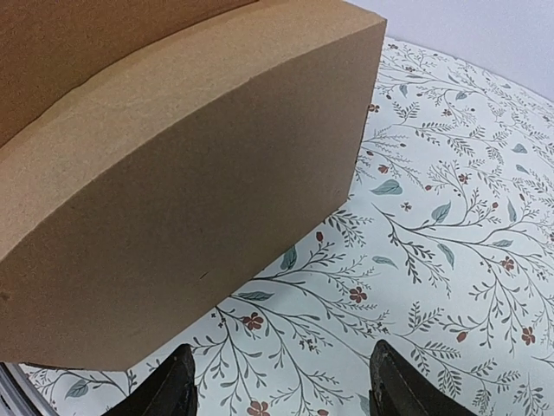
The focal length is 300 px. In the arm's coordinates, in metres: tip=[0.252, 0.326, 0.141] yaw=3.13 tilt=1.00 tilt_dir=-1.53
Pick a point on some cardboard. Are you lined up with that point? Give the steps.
Cardboard: at (177, 171)
Where the gripper would land if lowered straight down: (295, 367)
Gap right in the picture ≈ -0.036 m
Gap up in the picture ≈ 0.063 m
Picture right, in the arm's axes = (cos(yaw), sin(yaw)) = (cos(3.13), sin(3.13)) = (-1.000, 0.012)
Picture up, in the arm's axes = (-sin(yaw), cos(yaw)) = (-0.012, -1.000)
Move = gap right · picture right + gap up · picture up = -0.036 · (-1.000, 0.012) + 0.063 · (-0.012, -1.000) = (0.035, -0.063) m
Target = tip + move = (0.252, 0.326) + (0.035, -0.063) = (0.287, 0.263) m
Distance to move = √(0.035² + (-0.063)²) = 0.072 m
Lined up (within 0.02 m)? 0.072 ≥ 0.02, so no
